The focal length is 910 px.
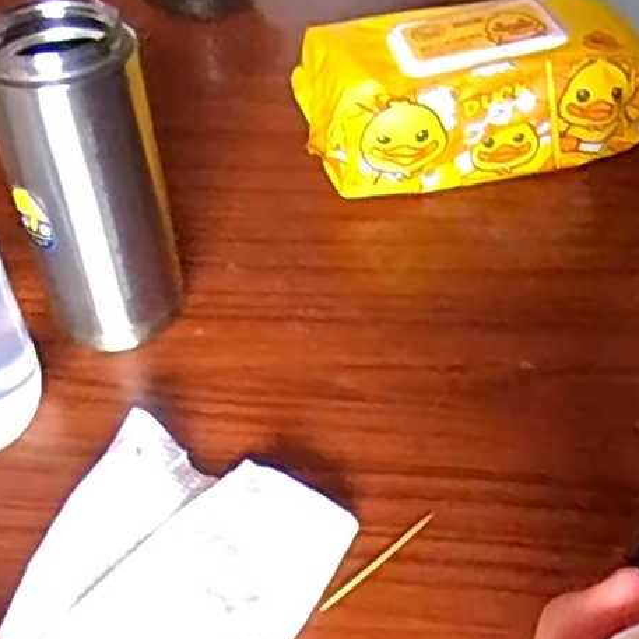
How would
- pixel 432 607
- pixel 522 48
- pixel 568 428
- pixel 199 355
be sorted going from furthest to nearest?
pixel 522 48, pixel 199 355, pixel 568 428, pixel 432 607

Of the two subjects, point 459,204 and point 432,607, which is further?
point 459,204

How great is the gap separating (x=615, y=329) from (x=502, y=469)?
4.19 inches

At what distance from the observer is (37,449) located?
409mm

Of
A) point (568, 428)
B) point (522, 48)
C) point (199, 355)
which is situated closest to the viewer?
point (568, 428)

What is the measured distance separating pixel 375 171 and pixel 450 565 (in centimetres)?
23.5

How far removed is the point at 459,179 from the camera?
52.3cm

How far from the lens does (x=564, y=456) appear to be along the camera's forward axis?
1.278 ft

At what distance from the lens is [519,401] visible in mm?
414

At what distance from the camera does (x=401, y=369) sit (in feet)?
1.41

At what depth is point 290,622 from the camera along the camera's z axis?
0.33 m

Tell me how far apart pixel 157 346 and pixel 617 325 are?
0.741ft

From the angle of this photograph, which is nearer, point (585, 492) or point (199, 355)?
point (585, 492)

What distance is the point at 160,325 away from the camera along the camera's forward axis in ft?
1.49

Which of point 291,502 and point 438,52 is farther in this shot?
point 438,52

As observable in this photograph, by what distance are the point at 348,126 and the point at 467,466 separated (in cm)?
20.3

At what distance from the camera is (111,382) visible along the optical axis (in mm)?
435

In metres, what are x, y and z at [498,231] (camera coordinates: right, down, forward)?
(0.100, -0.049, 0.508)

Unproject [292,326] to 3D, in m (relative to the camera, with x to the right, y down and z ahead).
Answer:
(-0.013, 0.003, 0.456)

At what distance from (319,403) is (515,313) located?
112 mm

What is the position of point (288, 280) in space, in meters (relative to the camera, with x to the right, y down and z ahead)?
(-0.016, -0.021, 0.480)

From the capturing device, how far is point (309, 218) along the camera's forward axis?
52.0 centimetres
